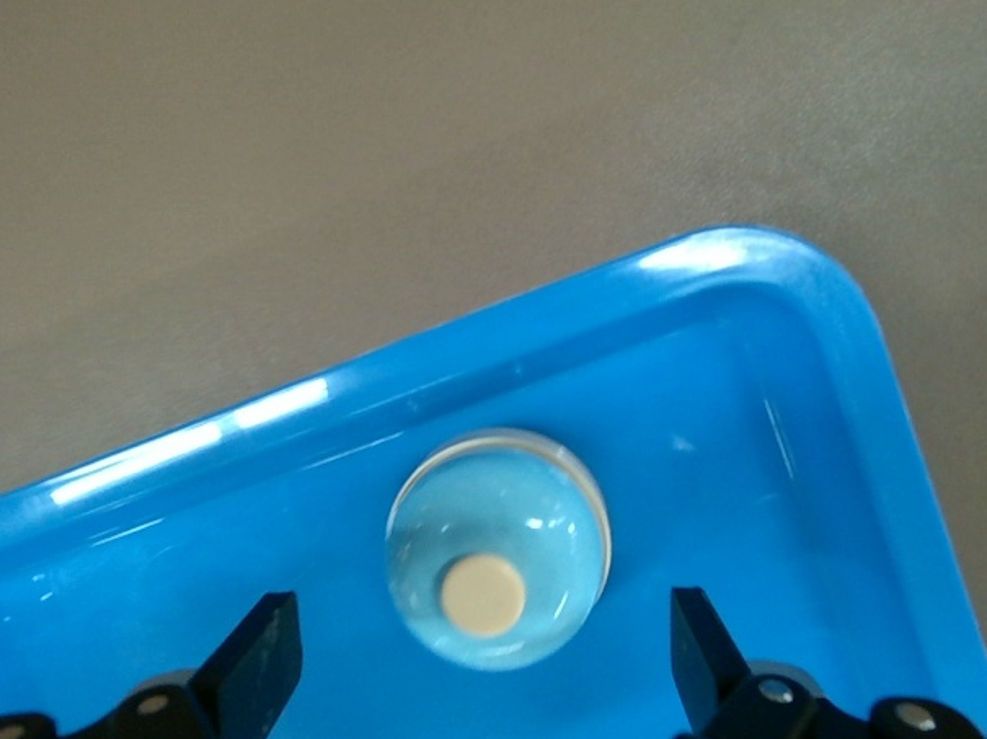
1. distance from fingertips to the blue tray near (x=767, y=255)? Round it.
approximately 11 centimetres
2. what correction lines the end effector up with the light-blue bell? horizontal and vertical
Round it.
0 centimetres to the right / 2 centimetres up
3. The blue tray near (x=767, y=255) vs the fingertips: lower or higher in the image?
higher
